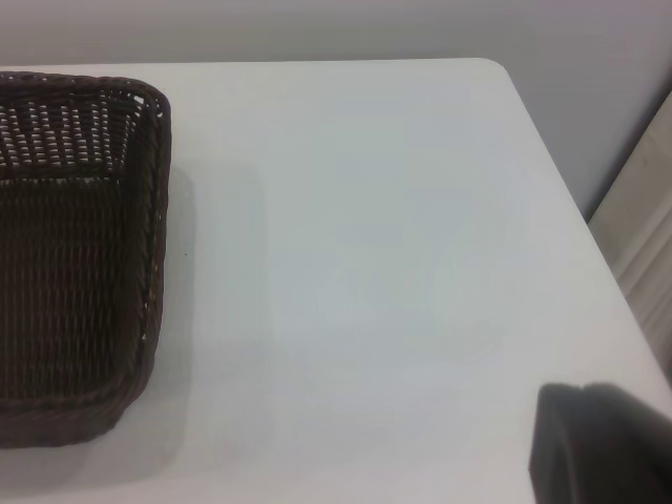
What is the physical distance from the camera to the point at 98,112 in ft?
1.664

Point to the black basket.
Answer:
[62, 252]

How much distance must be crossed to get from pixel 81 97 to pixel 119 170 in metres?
0.065

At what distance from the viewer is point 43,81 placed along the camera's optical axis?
0.488 m

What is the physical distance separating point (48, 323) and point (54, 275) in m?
0.043

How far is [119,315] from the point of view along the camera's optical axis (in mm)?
456

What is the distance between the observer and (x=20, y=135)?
0.513 metres

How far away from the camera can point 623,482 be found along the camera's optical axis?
88 millimetres

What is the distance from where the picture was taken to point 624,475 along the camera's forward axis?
9.0cm

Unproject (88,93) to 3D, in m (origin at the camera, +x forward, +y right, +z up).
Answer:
(0.498, -0.186, 0.126)

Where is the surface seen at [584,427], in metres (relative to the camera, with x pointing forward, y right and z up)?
(0.104, 0.041, -0.027)

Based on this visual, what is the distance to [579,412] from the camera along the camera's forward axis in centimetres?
11.3

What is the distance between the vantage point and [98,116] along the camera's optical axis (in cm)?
50.9

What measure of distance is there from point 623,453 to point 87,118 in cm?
49.5
